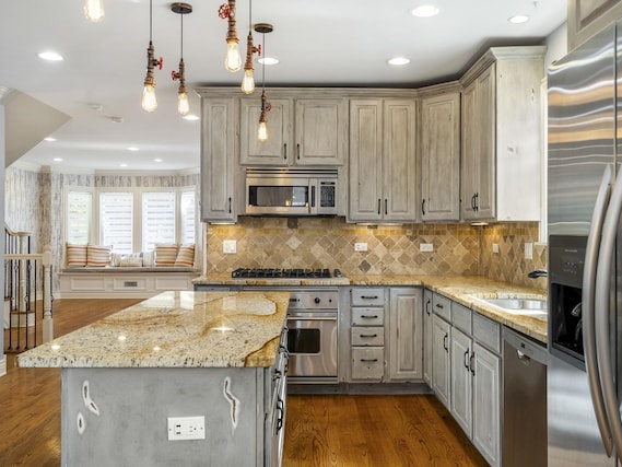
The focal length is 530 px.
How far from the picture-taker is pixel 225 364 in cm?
163

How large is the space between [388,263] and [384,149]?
104cm

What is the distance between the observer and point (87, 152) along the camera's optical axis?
8565mm

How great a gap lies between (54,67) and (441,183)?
3163 millimetres

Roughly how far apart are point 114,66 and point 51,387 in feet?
8.76

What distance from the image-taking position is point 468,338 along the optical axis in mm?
3058

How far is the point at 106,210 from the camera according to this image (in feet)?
35.9

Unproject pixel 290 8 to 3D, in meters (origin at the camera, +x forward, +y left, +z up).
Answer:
(3.02, 0.12, 1.28)

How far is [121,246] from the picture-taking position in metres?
10.9

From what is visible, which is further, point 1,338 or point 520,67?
point 1,338

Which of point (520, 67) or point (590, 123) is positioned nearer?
point (590, 123)

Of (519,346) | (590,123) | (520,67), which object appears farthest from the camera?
(520,67)

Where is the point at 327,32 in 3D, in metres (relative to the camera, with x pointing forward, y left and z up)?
(3.38, -0.10, 1.28)

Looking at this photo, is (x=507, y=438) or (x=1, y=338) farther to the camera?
(x=1, y=338)

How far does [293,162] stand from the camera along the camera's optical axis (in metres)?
4.45

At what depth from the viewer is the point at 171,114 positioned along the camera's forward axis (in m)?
5.73

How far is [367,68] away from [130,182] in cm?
802

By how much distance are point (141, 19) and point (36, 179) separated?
7.92 metres

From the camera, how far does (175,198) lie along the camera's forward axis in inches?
431

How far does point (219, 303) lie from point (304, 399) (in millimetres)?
1638

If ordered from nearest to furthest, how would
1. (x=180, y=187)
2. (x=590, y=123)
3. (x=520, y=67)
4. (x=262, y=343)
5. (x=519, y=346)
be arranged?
(x=590, y=123)
(x=262, y=343)
(x=519, y=346)
(x=520, y=67)
(x=180, y=187)

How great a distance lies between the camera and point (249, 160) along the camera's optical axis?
4418 mm

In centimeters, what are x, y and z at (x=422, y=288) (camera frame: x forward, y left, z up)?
(417, -88, -43)
